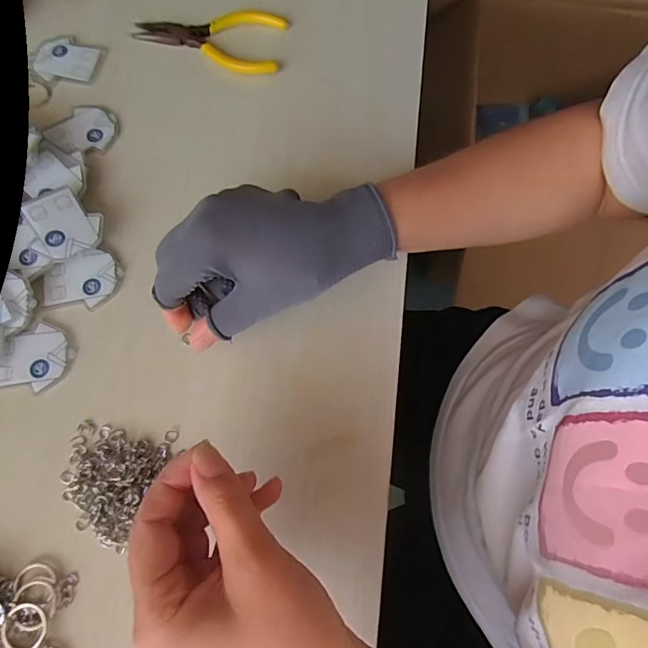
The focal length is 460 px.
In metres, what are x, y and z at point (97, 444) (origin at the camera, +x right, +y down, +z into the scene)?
(-0.142, 0.076, 0.287)

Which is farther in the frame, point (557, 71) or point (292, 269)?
point (557, 71)

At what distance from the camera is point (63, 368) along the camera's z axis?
303mm

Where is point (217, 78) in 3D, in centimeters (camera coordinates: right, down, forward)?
(-8.7, -20.0, 37.9)

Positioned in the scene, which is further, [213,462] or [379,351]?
[379,351]

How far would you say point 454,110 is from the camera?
1.053 metres

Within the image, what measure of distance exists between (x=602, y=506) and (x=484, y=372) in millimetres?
224

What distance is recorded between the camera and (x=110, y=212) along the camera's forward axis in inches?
13.40

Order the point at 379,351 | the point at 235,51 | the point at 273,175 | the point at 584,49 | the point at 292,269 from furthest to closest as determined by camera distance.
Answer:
the point at 584,49
the point at 235,51
the point at 273,175
the point at 379,351
the point at 292,269

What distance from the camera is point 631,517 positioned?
0.574ft

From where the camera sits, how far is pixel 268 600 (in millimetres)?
178

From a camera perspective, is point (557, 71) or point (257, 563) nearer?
point (257, 563)

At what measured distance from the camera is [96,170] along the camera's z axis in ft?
1.150

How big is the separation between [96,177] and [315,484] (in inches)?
10.84

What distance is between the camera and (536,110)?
3.992 ft

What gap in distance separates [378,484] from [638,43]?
1154 millimetres

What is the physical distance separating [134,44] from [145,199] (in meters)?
0.154

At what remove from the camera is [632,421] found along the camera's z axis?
7.29 inches

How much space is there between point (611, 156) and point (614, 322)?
147 millimetres

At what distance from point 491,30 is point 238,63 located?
0.813 m

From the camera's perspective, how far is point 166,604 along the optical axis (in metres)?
0.180

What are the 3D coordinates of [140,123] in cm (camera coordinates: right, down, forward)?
(-14.6, -15.9, 36.8)

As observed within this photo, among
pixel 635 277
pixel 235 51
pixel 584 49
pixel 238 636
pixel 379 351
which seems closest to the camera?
pixel 238 636
